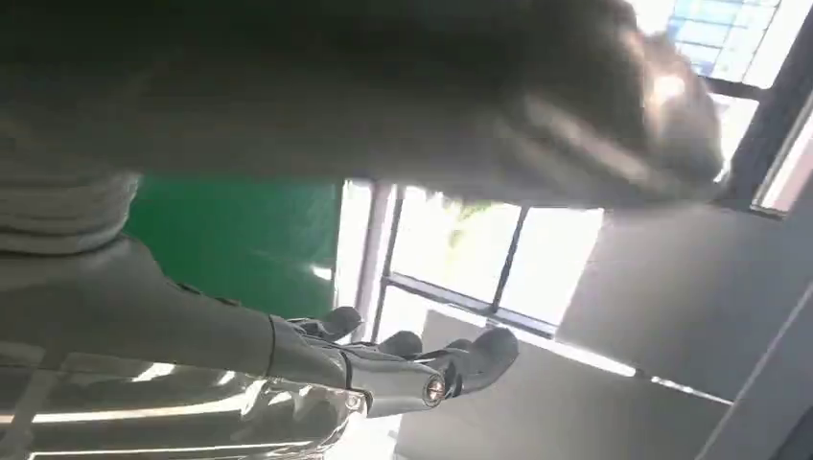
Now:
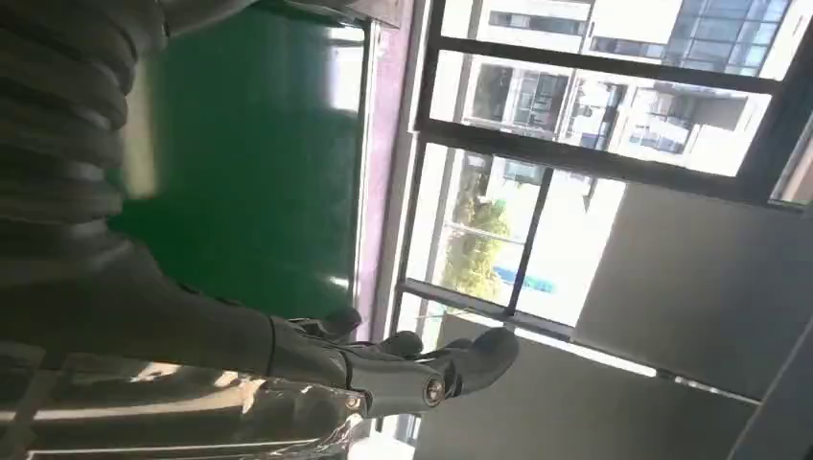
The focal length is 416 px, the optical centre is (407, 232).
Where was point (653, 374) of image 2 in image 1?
[631, 374]
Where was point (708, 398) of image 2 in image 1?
[681, 397]
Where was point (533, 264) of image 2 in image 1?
[518, 262]
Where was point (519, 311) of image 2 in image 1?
[502, 309]
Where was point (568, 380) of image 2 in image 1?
[548, 379]
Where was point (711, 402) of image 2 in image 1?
[685, 402]
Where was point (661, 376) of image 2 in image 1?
[639, 375]
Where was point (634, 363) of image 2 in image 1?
[614, 363]
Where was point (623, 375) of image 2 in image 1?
[602, 374]
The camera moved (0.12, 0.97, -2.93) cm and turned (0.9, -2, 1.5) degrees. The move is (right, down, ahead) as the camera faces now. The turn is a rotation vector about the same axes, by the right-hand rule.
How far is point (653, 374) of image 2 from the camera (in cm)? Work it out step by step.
In image 1: (631, 374)
Lens distortion: small
With the camera's turn undone = (631, 374) rotated by (-0.9, 2, -1.5) degrees = (655, 378)
Parallax in y = 378 − 374 = 4 px, too small to triangulate
Estimated depth ≈ 233.5 cm
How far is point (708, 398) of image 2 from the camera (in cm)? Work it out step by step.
In image 1: (681, 397)
Lens distortion: small
With the camera's turn undone = (681, 397) rotated by (-0.9, 2, -1.5) degrees = (709, 401)
Parallax in y = 401 − 398 = 3 px, too small to triangulate
Estimated depth ≈ 226.3 cm
